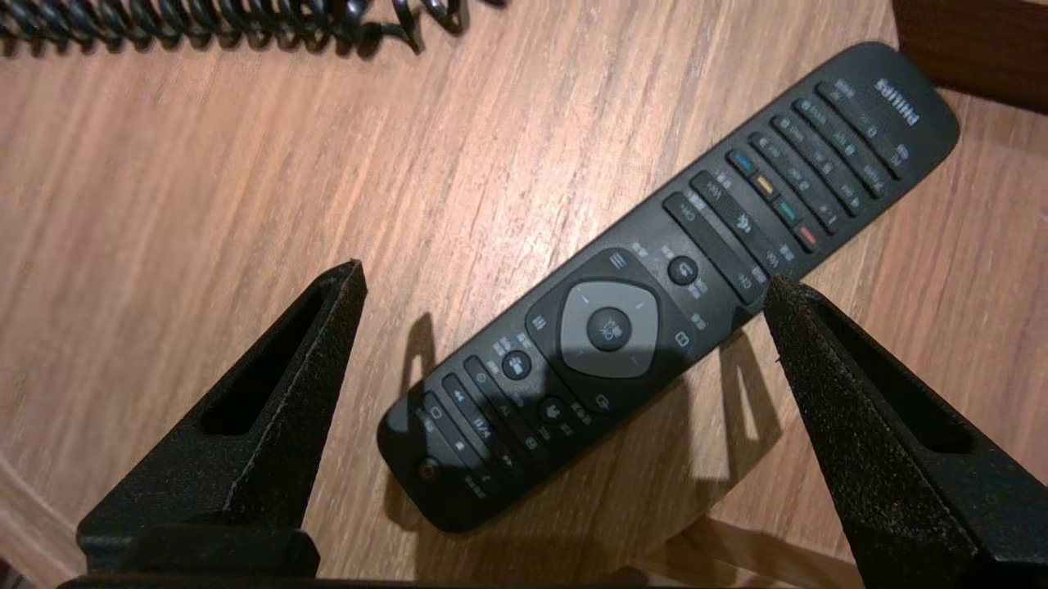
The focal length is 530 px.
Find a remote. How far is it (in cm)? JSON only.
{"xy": [622, 327], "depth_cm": 16.3}
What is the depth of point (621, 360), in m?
0.163
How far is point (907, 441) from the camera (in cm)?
7.5
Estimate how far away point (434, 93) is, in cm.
19.8
